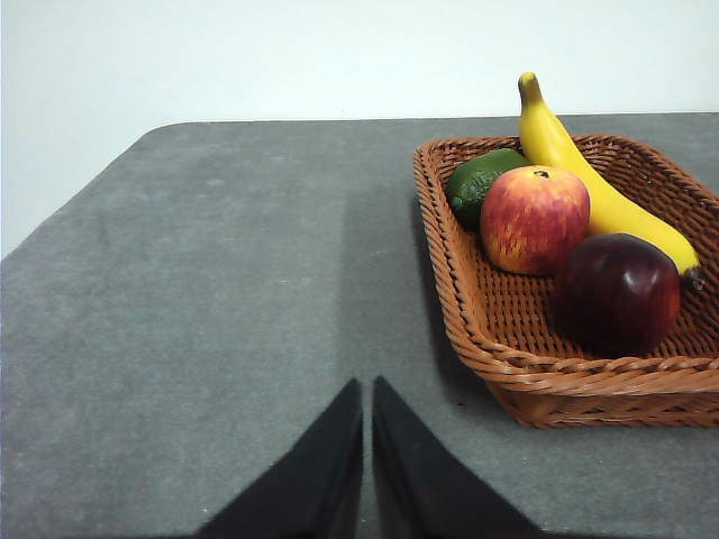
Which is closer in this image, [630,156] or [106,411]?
[106,411]

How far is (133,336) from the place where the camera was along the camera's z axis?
0.316 metres

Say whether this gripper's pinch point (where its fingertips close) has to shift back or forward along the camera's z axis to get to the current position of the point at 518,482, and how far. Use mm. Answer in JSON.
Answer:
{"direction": "forward", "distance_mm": 108}

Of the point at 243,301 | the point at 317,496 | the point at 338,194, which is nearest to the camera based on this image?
the point at 317,496

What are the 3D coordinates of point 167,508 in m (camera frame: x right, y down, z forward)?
(-0.086, 0.103, 0.221)

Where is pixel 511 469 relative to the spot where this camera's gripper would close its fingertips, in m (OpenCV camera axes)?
(0.065, 0.062, 0.113)

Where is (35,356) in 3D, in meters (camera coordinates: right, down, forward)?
(-0.196, 0.051, 0.302)

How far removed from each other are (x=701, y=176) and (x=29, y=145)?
831 millimetres

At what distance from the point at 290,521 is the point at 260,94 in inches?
26.66

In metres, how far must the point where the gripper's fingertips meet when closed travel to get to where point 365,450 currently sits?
0.135

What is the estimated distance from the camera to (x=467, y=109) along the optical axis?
2.290 feet

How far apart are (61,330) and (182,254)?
0.344 ft

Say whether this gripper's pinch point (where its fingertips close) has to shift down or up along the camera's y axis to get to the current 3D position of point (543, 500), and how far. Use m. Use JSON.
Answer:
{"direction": "down", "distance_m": 0.071}

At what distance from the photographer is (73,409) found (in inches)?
10.51

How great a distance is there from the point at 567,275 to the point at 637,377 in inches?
3.06

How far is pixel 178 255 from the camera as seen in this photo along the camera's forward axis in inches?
15.69

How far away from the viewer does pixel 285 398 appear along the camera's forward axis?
274 mm

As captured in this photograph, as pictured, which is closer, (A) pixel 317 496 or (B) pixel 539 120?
(A) pixel 317 496

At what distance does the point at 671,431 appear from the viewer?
25.4 cm

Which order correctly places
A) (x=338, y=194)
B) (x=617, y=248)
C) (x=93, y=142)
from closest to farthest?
(x=617, y=248) → (x=338, y=194) → (x=93, y=142)

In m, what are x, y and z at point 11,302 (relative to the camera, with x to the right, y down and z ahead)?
(-0.241, 0.022, 0.347)

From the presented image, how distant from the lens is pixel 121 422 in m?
0.260

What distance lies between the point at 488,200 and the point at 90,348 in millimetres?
266

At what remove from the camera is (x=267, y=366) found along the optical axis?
29.4 cm

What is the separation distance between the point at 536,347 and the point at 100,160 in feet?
2.192

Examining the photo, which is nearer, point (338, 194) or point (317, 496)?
point (317, 496)

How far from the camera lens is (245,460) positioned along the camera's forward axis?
24.1cm
